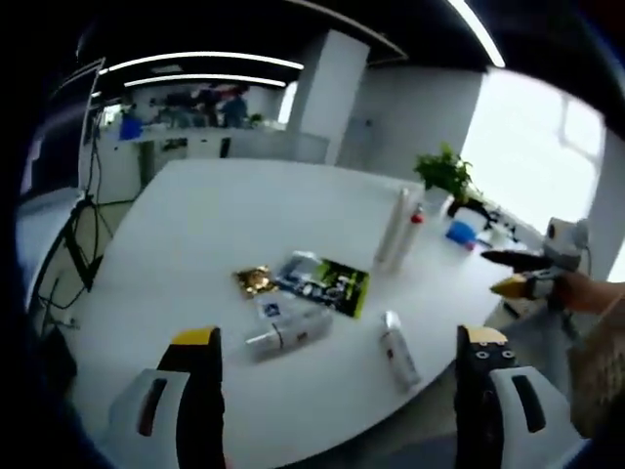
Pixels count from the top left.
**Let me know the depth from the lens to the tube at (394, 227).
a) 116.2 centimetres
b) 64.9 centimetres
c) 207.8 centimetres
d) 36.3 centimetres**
d

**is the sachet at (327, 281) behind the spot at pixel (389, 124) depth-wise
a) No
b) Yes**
a

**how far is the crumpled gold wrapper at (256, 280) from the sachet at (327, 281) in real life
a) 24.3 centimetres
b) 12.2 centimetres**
b

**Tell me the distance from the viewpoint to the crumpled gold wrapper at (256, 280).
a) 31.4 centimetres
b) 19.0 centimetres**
a

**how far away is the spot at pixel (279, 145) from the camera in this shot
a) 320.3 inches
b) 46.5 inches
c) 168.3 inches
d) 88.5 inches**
b

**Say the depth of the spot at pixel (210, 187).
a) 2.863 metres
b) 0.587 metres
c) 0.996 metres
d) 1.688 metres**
b

